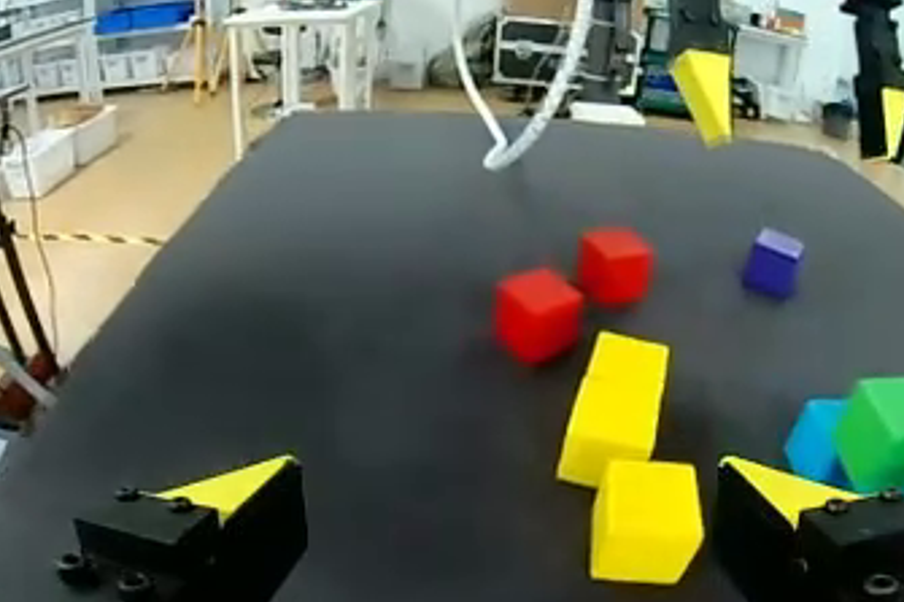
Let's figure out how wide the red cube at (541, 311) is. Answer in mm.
It's about 37 mm across.
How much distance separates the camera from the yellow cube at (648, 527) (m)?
Around 0.153 m.
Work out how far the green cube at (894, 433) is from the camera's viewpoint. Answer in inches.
It's roughly 6.0 in from the lens.
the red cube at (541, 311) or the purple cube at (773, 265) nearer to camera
Looks like the red cube.
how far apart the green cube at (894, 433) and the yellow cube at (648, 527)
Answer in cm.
I get 8.7 cm.
